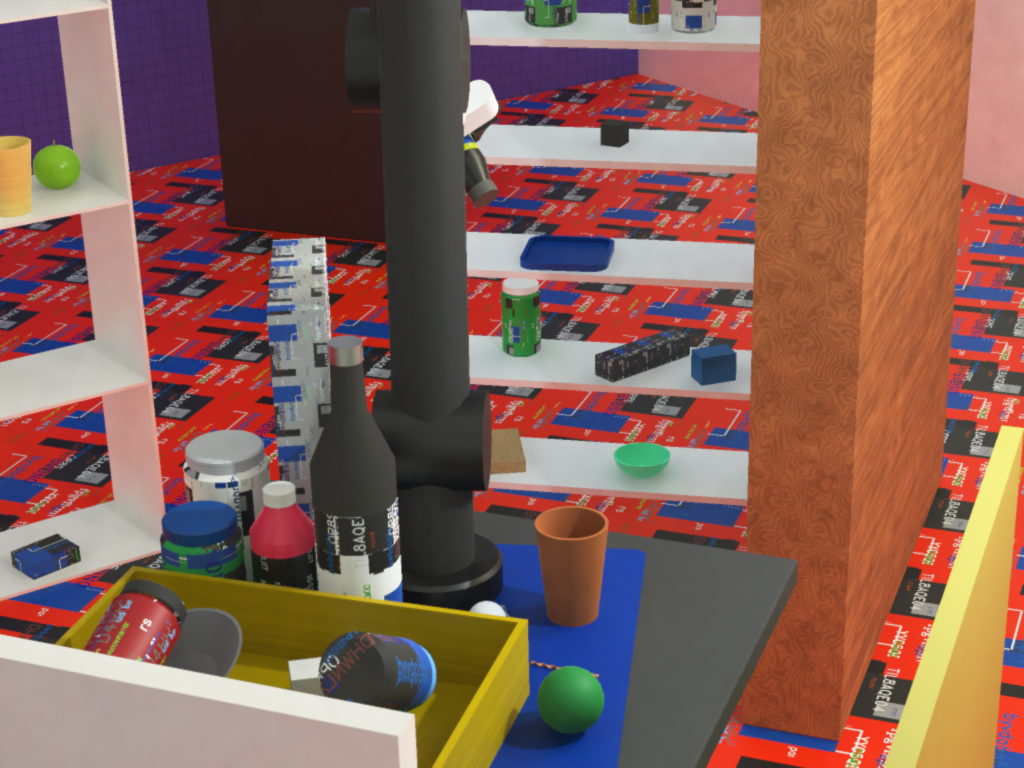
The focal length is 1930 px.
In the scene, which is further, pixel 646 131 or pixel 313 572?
pixel 646 131

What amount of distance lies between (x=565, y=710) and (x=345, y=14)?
3150 millimetres

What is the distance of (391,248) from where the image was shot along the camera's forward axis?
5.703 ft

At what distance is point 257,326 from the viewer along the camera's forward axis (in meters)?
4.224

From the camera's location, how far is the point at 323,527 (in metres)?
1.709

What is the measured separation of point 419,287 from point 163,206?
3415mm

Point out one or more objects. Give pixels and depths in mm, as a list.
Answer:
- jar (377, 671): 1538 mm
- ball (570, 699): 1611 mm

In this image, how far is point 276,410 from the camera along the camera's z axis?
70.86 inches

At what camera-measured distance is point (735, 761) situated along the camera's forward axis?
266.9 centimetres

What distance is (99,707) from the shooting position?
1.002 m

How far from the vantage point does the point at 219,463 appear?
183.2cm

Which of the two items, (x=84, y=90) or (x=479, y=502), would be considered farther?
(x=479, y=502)

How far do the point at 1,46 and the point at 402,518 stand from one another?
3546 millimetres

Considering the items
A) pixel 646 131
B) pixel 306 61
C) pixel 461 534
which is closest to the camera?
pixel 461 534

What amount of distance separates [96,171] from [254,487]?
1.409 meters

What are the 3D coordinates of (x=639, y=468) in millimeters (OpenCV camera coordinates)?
(226, 150, 3420)

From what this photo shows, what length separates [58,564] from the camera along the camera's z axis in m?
3.205

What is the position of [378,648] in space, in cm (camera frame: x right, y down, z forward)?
(-10.7, 21.1, 154.3)
